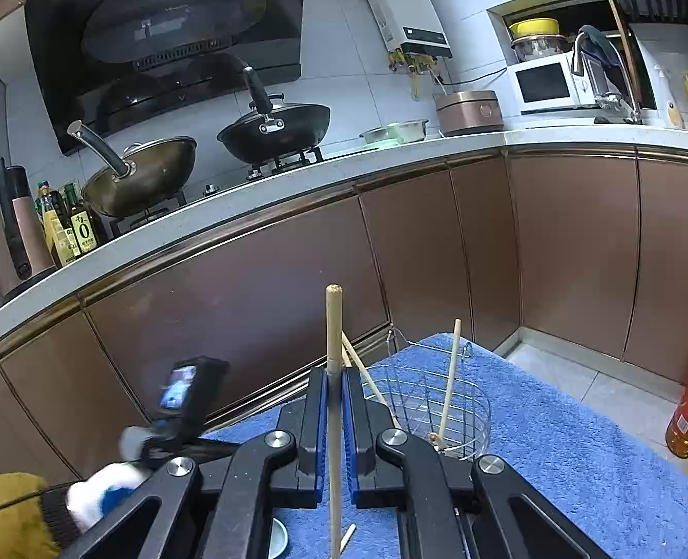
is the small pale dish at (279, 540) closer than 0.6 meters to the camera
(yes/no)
Yes.
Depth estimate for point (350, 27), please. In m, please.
1.116
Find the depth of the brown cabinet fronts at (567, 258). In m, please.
0.830
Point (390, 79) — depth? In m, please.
1.264
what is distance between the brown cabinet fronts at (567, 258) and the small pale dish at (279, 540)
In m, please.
1.044
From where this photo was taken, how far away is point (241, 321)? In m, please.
0.556
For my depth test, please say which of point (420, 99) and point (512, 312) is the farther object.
point (420, 99)
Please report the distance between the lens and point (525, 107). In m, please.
1.146
